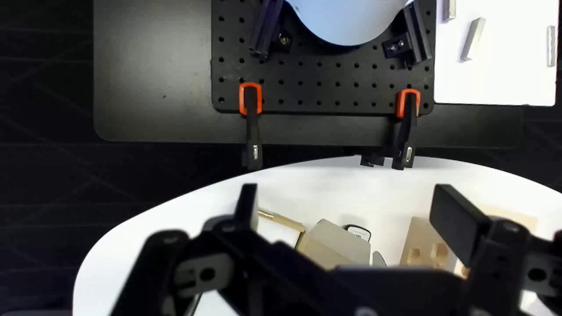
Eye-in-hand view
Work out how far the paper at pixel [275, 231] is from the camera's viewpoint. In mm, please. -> 586 mm
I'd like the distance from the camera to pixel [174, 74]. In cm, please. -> 50.7 cm
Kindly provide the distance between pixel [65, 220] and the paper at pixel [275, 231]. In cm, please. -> 104.4 cm
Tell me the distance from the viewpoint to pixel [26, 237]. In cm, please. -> 120.9 cm
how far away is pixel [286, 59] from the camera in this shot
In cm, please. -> 51.4 cm
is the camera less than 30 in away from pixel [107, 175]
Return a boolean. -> False
